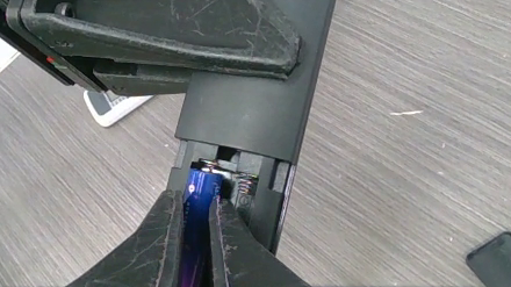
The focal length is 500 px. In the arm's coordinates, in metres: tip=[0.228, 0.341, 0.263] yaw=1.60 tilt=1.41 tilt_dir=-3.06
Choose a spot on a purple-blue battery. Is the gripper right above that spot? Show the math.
Purple-blue battery: pixel (202, 191)
Where the gripper would land: (196, 209)
Offset right in the image ≈ 0.006 m
Offset up in the image ≈ 0.000 m
Image right, in the arm's axes = (cos(yaw), sin(yaw)) = (cos(1.60), sin(1.60)) = (-0.029, 1.000)
Image up, in the arm's axes = (-sin(yaw), cos(yaw)) = (-1.000, -0.029)
Move = offset right × image right + offset up × image up = 0.006 × (-0.029, 1.000) + 0.000 × (-1.000, -0.029) = (0.000, 0.006) m
New position = tip + move = (0.228, 0.341) + (0.000, 0.006) = (0.228, 0.347) m
Distance to move = √(0.000² + 0.006²) = 0.006 m
Lined up (within 0.02 m)? 0.006 < 0.02, so yes
